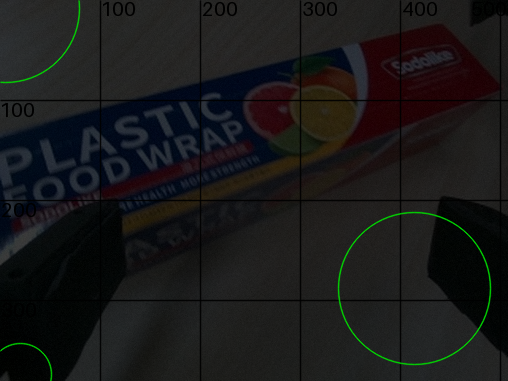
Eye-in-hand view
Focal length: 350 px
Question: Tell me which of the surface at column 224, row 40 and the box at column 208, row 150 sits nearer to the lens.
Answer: box at column 208, row 150

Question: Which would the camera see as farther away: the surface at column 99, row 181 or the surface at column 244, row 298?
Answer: surface at column 244, row 298

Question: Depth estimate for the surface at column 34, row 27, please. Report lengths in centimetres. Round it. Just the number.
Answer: 20

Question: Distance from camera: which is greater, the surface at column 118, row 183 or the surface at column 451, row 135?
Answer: surface at column 451, row 135

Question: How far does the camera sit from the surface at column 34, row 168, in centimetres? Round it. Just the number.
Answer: 12

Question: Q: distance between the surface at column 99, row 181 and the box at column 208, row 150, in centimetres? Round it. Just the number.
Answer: 4

